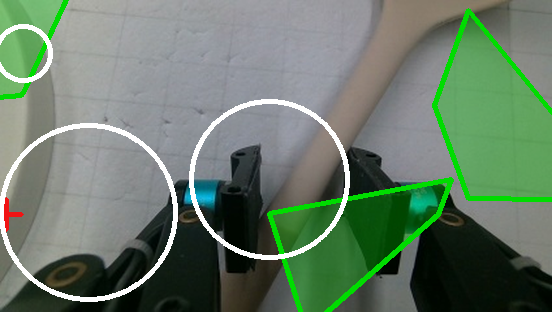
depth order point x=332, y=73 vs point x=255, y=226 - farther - point x=332, y=73
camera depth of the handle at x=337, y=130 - 0.11 metres
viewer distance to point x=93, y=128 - 0.12 metres
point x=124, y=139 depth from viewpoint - 0.11 metres
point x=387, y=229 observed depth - 0.07 metres
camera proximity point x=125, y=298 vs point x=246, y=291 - point x=125, y=298
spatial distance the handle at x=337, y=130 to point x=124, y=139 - 0.09 metres
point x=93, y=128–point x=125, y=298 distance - 0.09 metres
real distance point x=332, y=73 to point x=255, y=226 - 0.07 metres
